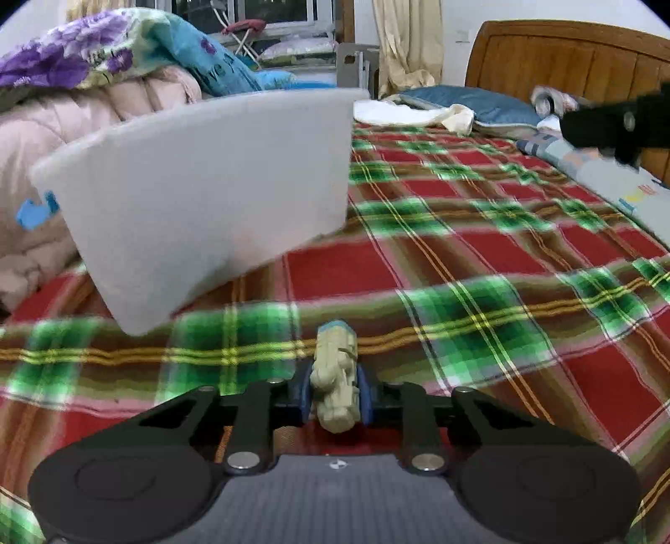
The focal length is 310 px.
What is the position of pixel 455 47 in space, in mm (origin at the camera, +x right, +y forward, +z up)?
(733, 1336, 1519)

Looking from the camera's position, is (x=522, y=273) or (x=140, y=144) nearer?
(x=140, y=144)

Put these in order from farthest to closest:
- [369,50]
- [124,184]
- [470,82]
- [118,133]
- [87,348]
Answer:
[369,50]
[470,82]
[87,348]
[124,184]
[118,133]

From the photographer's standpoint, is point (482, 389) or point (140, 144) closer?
point (140, 144)

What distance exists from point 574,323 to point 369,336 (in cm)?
16.6

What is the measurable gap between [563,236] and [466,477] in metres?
0.366

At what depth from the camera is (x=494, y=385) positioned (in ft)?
0.523

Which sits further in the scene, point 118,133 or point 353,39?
point 353,39

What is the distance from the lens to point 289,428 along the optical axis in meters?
0.146

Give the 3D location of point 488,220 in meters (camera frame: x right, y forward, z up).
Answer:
(0.175, 0.320, 0.089)

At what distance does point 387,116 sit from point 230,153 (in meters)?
0.768

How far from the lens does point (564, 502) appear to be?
0.038m

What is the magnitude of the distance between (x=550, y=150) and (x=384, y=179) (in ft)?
1.554

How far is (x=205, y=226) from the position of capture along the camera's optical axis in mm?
197

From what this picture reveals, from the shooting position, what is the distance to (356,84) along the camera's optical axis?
1.638 metres

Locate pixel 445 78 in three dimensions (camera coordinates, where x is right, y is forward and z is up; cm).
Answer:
(70.9, 155.6, 140.9)

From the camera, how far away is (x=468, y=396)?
9.0 centimetres

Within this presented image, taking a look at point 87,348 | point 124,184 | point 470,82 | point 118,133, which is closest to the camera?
point 118,133

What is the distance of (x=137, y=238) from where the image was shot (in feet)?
0.533

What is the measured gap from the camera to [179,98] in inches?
12.72

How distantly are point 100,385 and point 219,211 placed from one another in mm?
144

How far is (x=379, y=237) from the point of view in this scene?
0.287m

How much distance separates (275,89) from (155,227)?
109.1 cm
